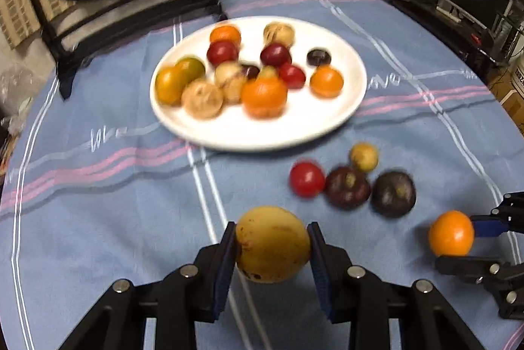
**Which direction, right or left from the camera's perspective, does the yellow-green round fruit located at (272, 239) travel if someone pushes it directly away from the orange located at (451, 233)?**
left

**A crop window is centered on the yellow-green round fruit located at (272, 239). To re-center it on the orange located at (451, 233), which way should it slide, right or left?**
right

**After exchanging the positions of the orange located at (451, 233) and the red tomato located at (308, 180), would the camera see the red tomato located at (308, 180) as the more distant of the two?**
no

